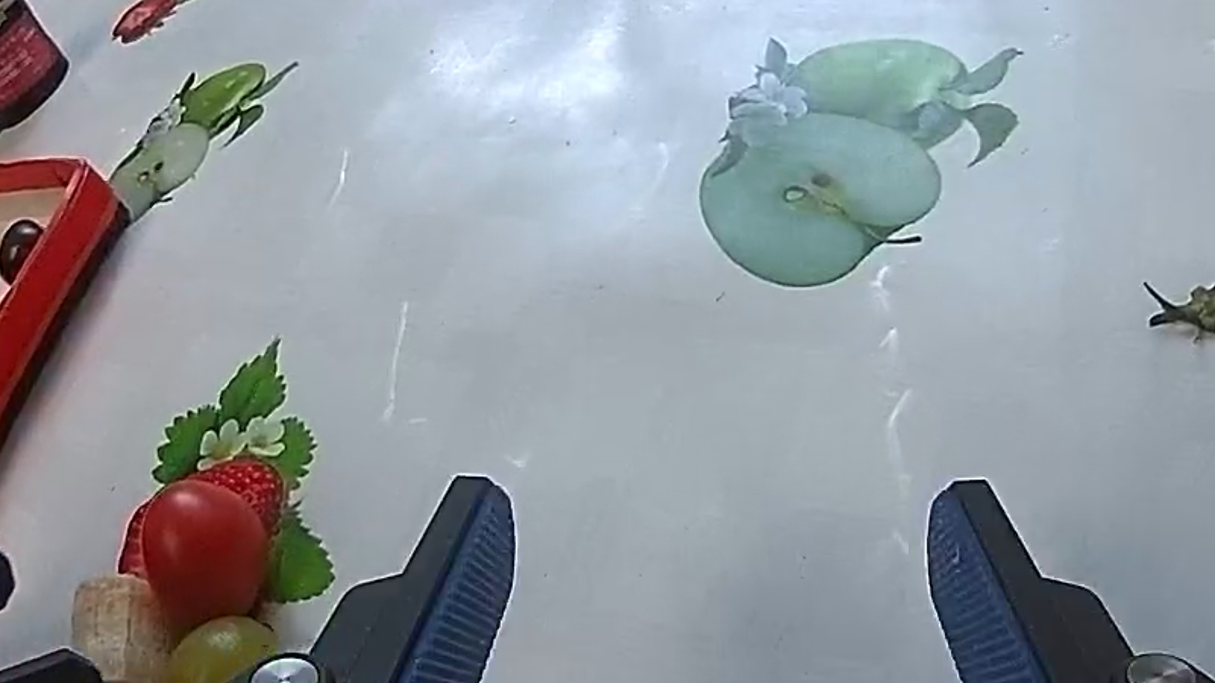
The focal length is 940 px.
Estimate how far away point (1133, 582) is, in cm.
15.3
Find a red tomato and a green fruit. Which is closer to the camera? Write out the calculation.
Red tomato: at (205, 544), depth ≈ 17.6 cm
Green fruit: at (828, 188), depth ≈ 23.4 cm
Comparison: 17.6 < 23.4
Answer: red tomato
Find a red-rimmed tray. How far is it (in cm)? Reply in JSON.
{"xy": [79, 216], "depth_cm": 28.0}
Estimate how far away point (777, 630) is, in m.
0.165
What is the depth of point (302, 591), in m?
0.191
